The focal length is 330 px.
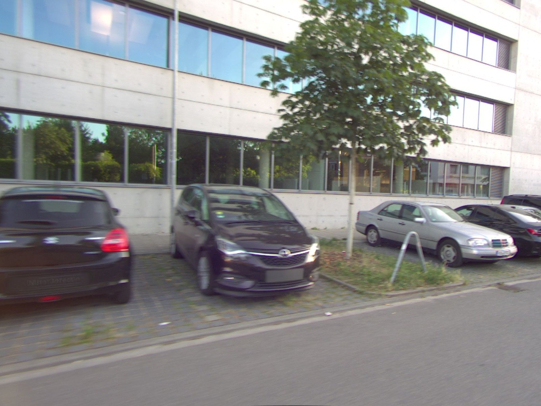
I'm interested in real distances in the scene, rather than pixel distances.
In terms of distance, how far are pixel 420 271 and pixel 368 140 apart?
9.56 feet

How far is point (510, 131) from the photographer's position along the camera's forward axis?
18514 millimetres

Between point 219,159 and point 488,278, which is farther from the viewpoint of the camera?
point 219,159

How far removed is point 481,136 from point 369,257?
14728mm

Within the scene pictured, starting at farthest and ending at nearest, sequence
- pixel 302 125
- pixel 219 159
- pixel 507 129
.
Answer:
pixel 507 129
pixel 219 159
pixel 302 125

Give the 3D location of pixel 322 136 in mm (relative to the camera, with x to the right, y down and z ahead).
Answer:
(1122, -1367, 7112)

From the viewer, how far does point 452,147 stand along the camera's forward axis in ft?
54.6

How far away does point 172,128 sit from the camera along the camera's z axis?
10.4 metres

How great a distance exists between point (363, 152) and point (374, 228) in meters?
2.91

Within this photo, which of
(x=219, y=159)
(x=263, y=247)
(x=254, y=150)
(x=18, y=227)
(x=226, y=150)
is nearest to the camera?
(x=18, y=227)

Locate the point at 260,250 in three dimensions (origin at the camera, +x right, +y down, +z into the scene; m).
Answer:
(-0.13, 0.62, 4.57)

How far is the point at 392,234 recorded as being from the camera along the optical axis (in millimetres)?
9194

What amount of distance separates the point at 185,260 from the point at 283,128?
355 cm

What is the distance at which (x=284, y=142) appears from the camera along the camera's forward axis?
8778 mm

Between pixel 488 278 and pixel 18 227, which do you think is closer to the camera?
pixel 18 227

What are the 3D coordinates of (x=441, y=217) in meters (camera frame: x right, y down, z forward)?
(4.46, 0.37, 8.38)

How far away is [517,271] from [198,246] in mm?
6977

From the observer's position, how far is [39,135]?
21.1m

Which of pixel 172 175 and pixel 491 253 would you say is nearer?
pixel 491 253

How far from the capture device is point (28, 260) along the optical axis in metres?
3.82

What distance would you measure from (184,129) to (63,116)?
3.26m

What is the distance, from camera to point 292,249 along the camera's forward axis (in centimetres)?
477

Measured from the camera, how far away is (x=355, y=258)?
7561 mm
